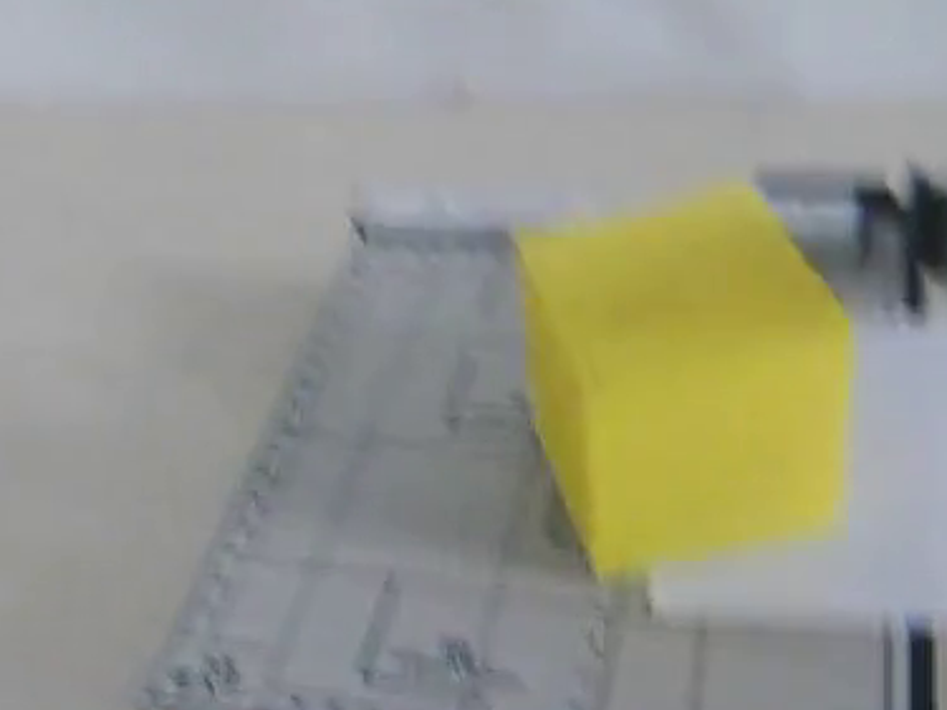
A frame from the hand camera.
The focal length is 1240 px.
> For a 20 centimetres opening, is the bright yellow solid cube near 688,337 narrow enough?
yes
> Looking at this photo, what's the depth of the bright yellow solid cube near 688,337? Don't use digits.
twenty-eight centimetres
